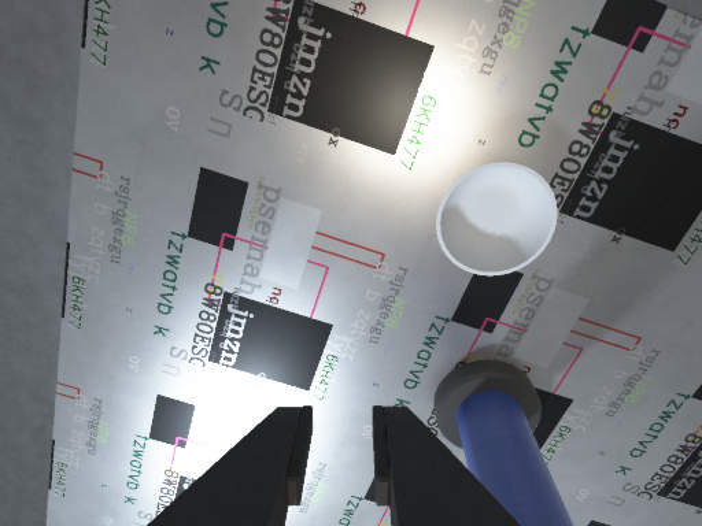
How far from the camera would you say the bowl seen at (497, 218) is?
About 333 mm
Let me know the depth of pixel (424, 297).
About 367 mm
How far back from the lens is pixel (668, 373)?
About 383 mm
distance from camera to pixel (554, 430)?
About 413 mm
Give me the depth of pixel (468, 159).
About 322 mm
I'd like the distance from the camera to pixel (479, 344).
About 382 mm
Estimate the distance between the camera and pixel (536, 51).
About 292 mm
How far is pixel (119, 144) from me, looking through this camera?
About 331 mm
